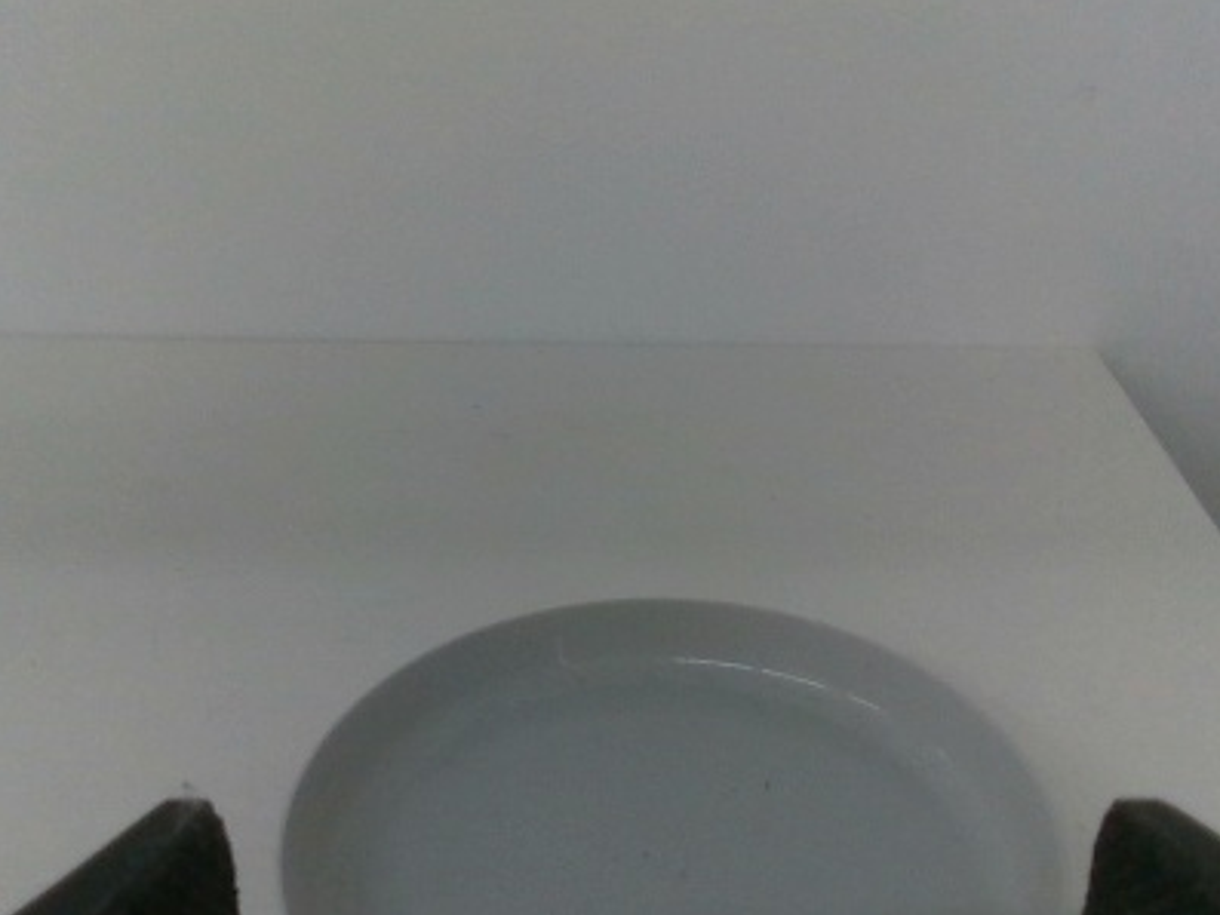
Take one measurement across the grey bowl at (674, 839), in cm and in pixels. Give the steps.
Actual size ≈ 18.7 cm
Edge pixels: (284, 844), (1061, 844)
Size in the image = 1061 - 284 = 777 px
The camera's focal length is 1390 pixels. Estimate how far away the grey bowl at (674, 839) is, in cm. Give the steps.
Distance from the camera = focal length * actual size / size in the image = 1390 * 18.7 / 777 = 33.5 cm
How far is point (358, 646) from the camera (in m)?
0.43
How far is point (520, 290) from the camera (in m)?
0.62
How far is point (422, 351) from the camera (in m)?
0.62
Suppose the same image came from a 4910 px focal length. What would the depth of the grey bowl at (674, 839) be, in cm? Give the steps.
Distance from the camera = focal length * actual size / size in the image = 4910 * 18.7 / 777 = 118.2 cm
